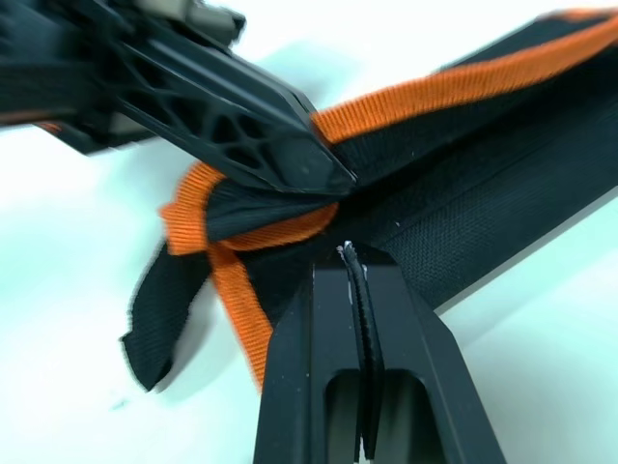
Out of the black fabric at pixel <463, 221> and the spot at pixel <176, 60>, closest to the camera is the spot at pixel <176, 60>.
Relative to the camera, the spot at pixel <500, 412> sits at a depth of 4 inches.
The spot at pixel <187, 289> sits deeper in the scene than the spot at pixel <359, 259>, by 2 inches.
As the crow flies, the black fabric at pixel <463, 221> to the spot at pixel <248, 234> is 3 inches.
The camera sees the spot at pixel <559, 72> at a depth of 5 inches.
Straight-line distance, the spot at pixel <187, 289> to the spot at pixel <500, 412>: 4 inches.
The spot at pixel <529, 232> is at a depth of 5 inches.
The spot at pixel <559, 72> and the spot at pixel <359, 259> sit about 4 inches from each other.
